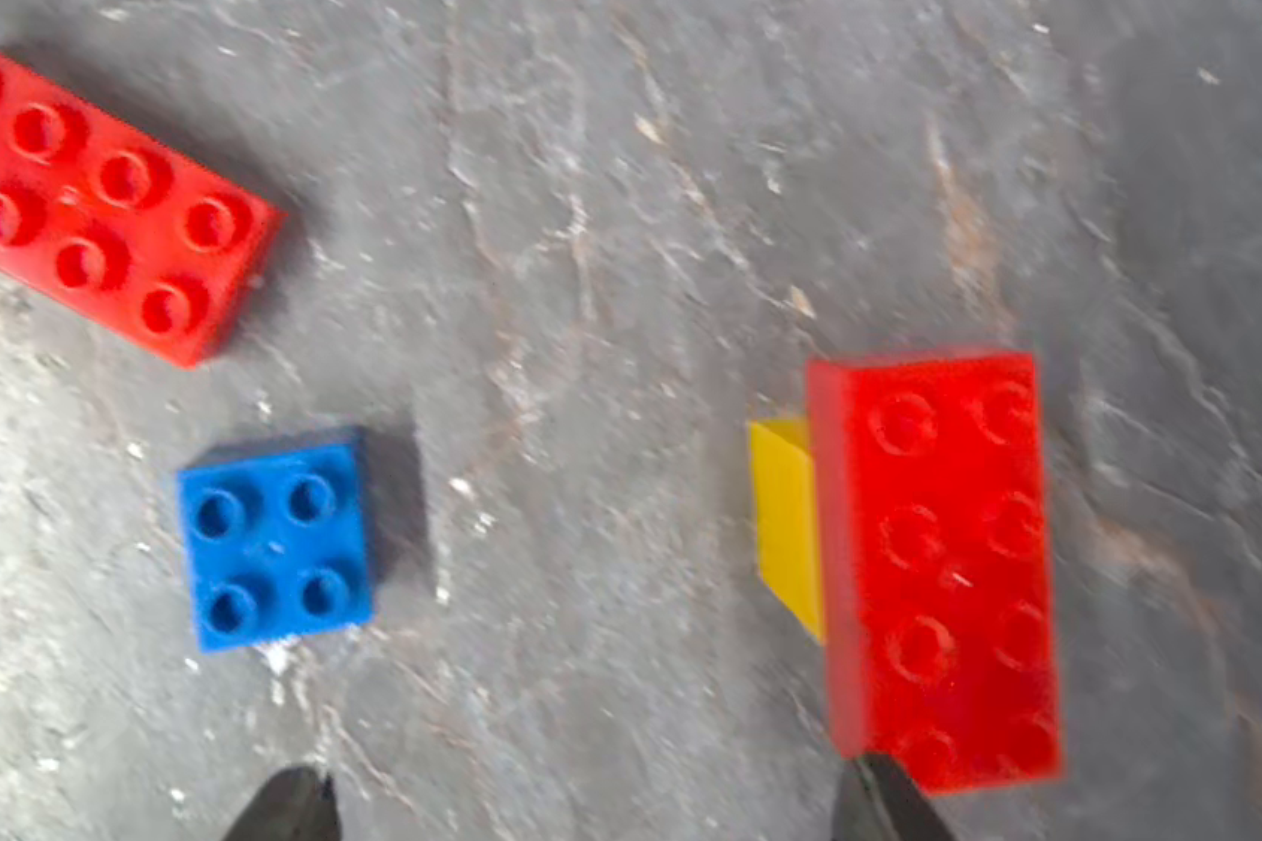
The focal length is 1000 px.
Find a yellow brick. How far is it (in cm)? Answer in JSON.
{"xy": [786, 526], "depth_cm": 19.3}
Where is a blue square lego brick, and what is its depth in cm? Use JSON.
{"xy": [278, 557], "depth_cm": 18.3}
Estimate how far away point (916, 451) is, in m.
0.15
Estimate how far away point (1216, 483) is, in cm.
22.5
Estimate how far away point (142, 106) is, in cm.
19.7
